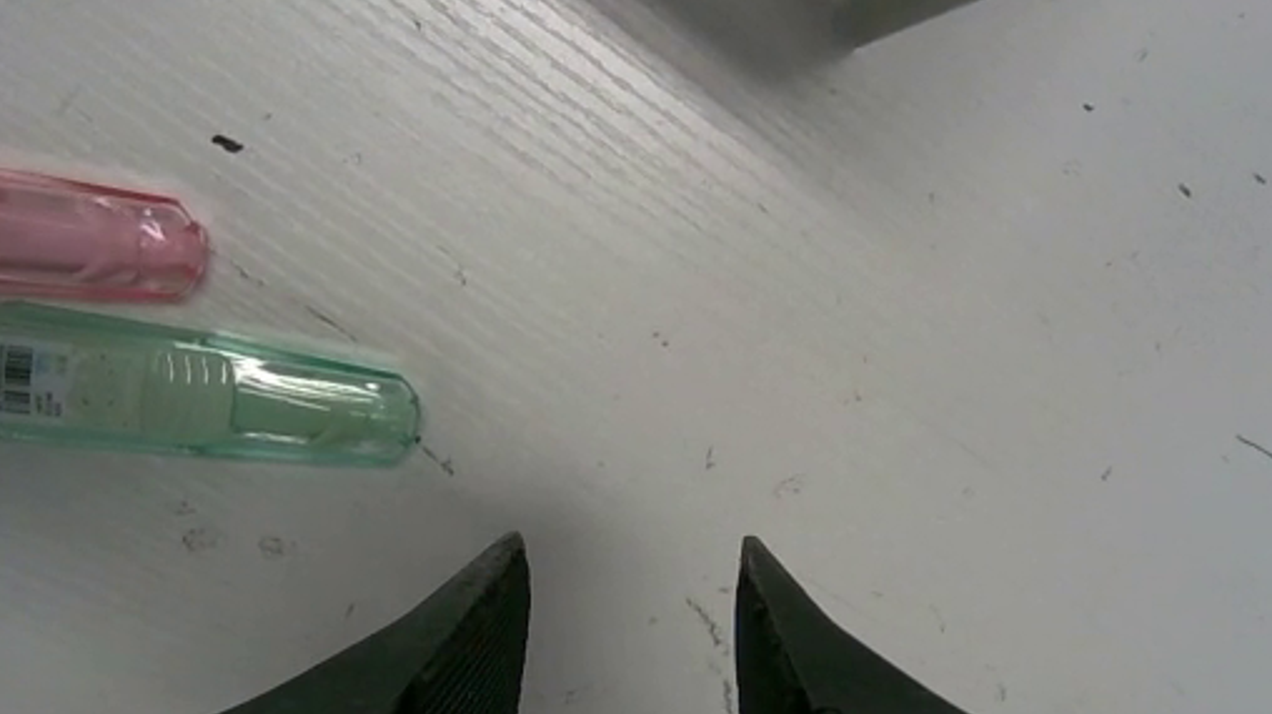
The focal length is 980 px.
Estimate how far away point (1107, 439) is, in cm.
25.5
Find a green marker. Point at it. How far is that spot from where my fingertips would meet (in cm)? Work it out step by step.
Where the fingertips would meet: at (630, 557), depth ~ 14.9 cm
Green marker: at (61, 377), depth ~ 18.7 cm
Ahead = object depth - fingertip depth = 18.7 - 14.9 = 3.8 cm
Right of the fingertips ~ -11.1 cm
Down from the fingertips ~ -3.0 cm
Straight-line distance = sqrt(ahead**2 + right**2 + down**2) = sqrt(3.8**2 + (-11.1)**2 + (-3.0)**2) = 12.1 cm
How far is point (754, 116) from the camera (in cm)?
21.7
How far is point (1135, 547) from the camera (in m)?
0.265
